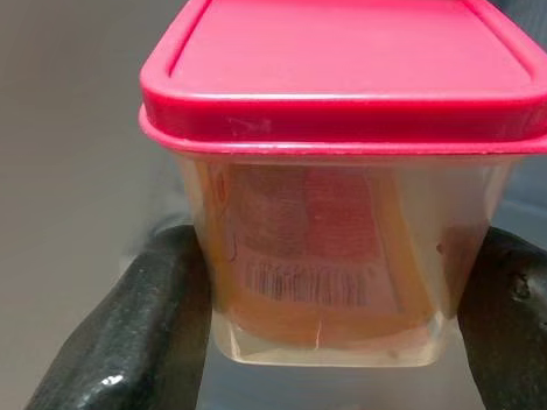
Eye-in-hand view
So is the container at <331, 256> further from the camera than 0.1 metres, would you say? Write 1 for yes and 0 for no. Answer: 0
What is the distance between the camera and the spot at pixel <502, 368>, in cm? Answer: 7.5
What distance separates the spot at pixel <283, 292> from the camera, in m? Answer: 0.095
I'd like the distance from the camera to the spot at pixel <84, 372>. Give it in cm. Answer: 5.9
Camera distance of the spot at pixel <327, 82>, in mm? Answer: 65
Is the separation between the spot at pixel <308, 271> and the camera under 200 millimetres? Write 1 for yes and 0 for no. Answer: 1
